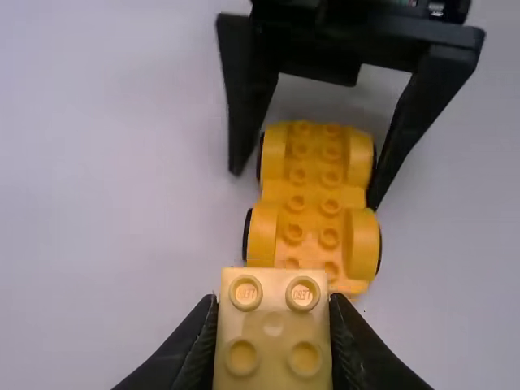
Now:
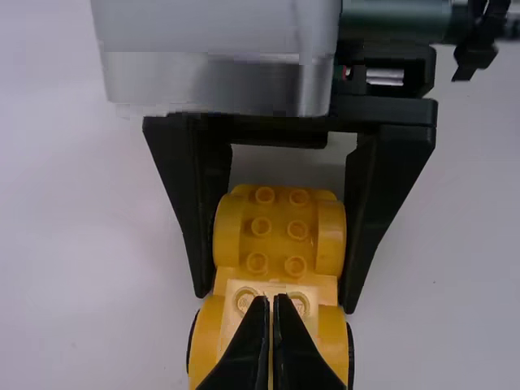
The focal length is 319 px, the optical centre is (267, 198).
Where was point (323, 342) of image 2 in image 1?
[349, 224]
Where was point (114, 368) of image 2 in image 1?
[172, 221]
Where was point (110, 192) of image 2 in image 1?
[196, 101]
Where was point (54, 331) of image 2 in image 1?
[133, 184]
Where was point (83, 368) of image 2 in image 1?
[150, 214]
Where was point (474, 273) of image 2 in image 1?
[491, 235]
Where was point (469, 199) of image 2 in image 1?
[504, 179]
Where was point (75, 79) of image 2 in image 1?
[187, 15]
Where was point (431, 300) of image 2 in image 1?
[446, 244]
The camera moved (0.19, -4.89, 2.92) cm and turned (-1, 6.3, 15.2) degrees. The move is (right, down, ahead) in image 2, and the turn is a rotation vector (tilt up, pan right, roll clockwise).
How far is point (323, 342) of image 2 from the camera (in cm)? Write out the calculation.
Same point in image 1: (349, 224)
Lens distortion: small
Corrected for the turn = (349, 224) rotated by (1, -6.3, -15.2) degrees = (316, 201)
Parallax in y = 201 - 342 = -141 px
Pixels from centre = 201 - 198 = 3 px
Depth = (focal length * move down - pixels from centre * move ahead) / parallax = (319 * (-4.89) - 3 * 2.92) / (-141) = (-1559.91 - 8.76) / (-141) = -1568.67 / (-141) = 11.1 cm
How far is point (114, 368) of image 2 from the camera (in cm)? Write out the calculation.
Same point in image 1: (172, 221)
Lens distortion: small
Corrected for the turn = (172, 221) rotated by (1, -6.3, -15.2) degrees = (142, 246)
Parallax in y = 246 - 368 = -122 px
Pixels from centre = 246 - 198 = 48 px
Depth = (focal length * move down - pixels from centre * move ahead) / parallax = (319 * (-4.89) - 48 * 2.92) / (-122) = (-1559.91 - 140.16) / (-122) = -1700.07 / (-122) = 13.9 cm
